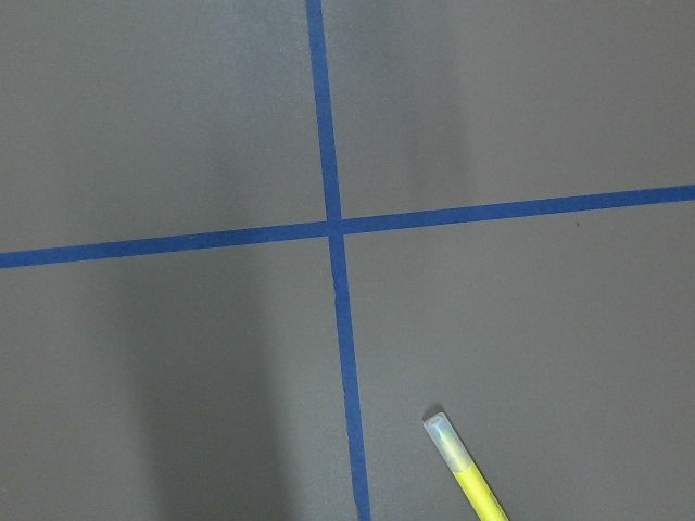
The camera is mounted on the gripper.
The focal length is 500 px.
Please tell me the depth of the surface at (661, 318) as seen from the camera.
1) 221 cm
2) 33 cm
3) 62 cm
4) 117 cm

2

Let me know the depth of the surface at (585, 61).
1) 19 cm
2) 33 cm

2

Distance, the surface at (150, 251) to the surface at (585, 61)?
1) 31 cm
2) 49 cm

1

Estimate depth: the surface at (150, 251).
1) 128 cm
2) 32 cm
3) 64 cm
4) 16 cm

2

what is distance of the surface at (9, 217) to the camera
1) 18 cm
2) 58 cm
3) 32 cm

3

